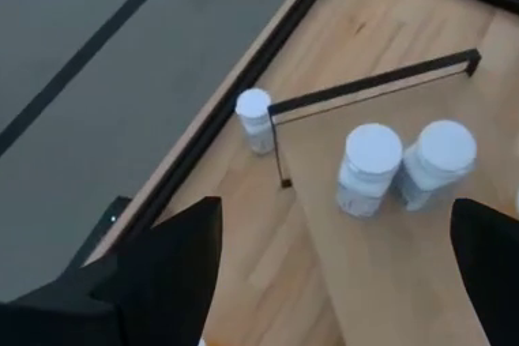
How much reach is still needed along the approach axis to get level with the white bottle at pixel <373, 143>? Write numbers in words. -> Eight inches
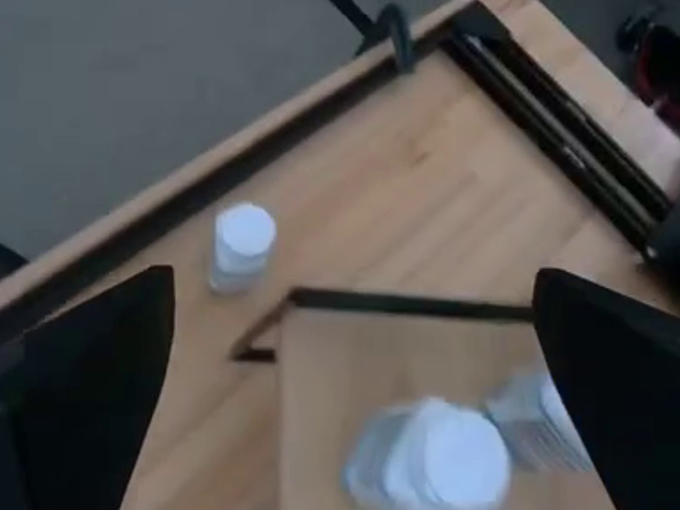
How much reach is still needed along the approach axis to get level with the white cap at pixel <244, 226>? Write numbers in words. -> Eleven inches
